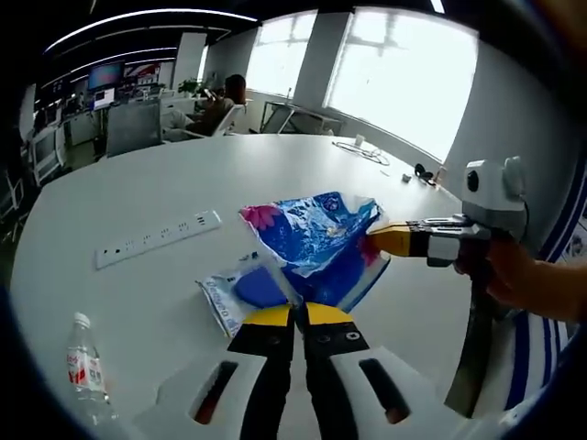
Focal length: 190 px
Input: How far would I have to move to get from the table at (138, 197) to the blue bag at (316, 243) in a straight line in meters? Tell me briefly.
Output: 0.50 meters or so.
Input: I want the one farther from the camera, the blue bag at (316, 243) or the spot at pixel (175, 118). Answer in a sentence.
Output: That's the spot at pixel (175, 118).
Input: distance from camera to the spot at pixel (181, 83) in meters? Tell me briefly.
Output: Approximately 2.24 meters.
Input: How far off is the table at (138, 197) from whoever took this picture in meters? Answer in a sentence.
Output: The camera is 0.37 meters from the table at (138, 197).
